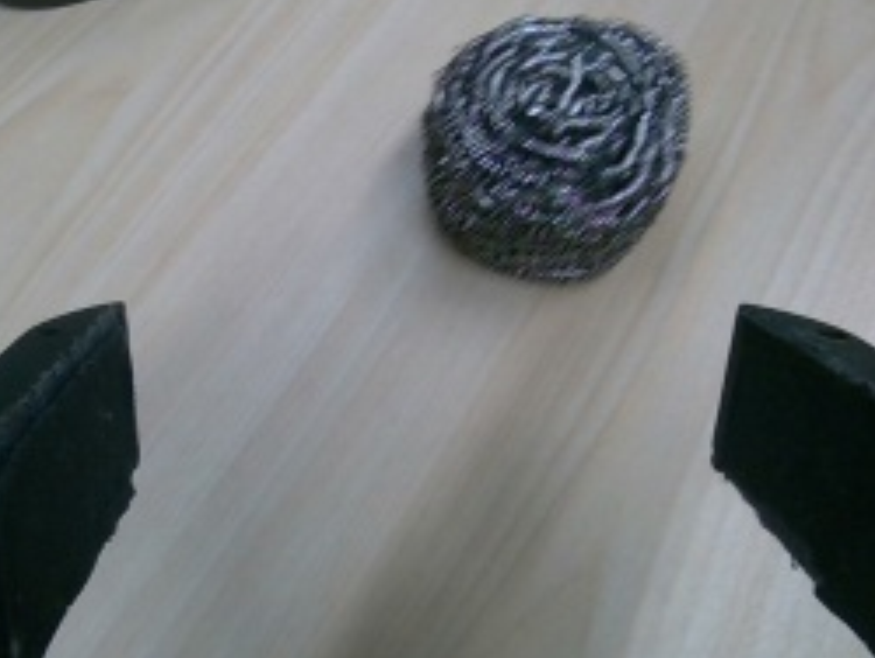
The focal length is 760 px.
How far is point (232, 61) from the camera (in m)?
0.223
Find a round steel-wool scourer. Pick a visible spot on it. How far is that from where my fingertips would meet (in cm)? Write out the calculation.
Where the fingertips would meet: pixel (425, 348), depth ≈ 11.4 cm
Round steel-wool scourer: pixel (558, 110), depth ≈ 15.6 cm
Ahead = object depth - fingertip depth = 15.6 - 11.4 = 4.2 cm
Right of the fingertips ≈ 3.1 cm
Down from the fingertips ≈ -4.6 cm
Straight-line distance = sqrt(ahead^2 + right^2 + down^2) = sqrt(4.2^2 + 3.1^2 + (-4.6)^2) = 7.0 cm
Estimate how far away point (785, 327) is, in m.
0.088
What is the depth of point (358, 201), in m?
0.198
